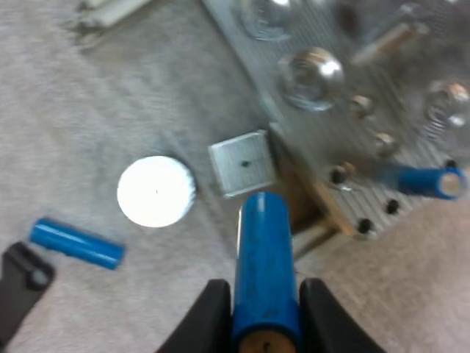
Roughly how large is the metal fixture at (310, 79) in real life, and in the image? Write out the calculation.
Actual size ≈ 3.9 cm
Opposite edges: (282, 82), (343, 76)
Apparent size = √((343 − 282)² + (82 − 76)²) = 61 px
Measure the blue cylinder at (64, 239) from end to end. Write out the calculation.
Actual size ≈ 6.5 cm
Opposite edges: (32, 228), (121, 260)
Apparent size = √((121 − 32)² + (260 − 228)²) = 95 px
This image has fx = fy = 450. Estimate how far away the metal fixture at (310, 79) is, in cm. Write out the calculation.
Depth = focal length × actual size ÷ apparent size = 450 × 3.9 ÷ 61 = 28.8 cm
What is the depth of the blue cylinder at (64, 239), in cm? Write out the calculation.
Depth = focal length × actual size ÷ apparent size = 450 × 6.5 ÷ 95 = 30.8 cm
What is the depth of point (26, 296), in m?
0.319
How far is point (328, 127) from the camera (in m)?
0.289
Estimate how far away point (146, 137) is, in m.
0.334
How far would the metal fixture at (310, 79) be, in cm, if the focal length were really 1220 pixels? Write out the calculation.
Depth = focal length × actual size ÷ apparent size = 1220 × 3.9 ÷ 61 = 78.0 cm
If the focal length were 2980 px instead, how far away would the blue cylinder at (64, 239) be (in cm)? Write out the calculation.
Depth = focal length × actual size ÷ apparent size = 2980 × 6.5 ÷ 95 = 203.9 cm
